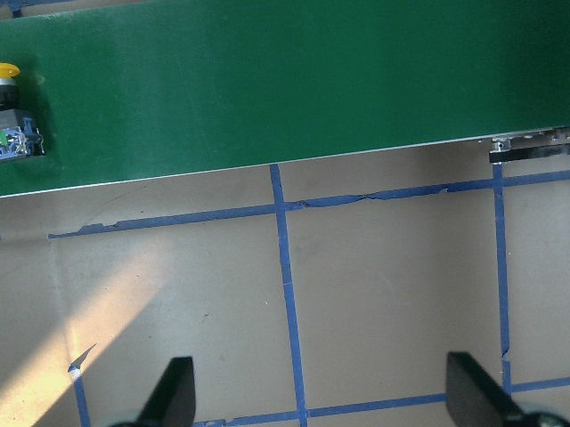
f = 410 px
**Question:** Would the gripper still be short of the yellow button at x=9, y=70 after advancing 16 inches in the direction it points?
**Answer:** no

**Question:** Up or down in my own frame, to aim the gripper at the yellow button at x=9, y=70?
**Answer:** It's up in the gripper's frame.

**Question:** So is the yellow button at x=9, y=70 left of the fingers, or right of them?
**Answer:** Confirmed: left.

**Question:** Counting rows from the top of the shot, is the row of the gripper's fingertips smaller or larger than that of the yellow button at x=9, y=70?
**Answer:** The row number is larger for the gripper's fingertips.

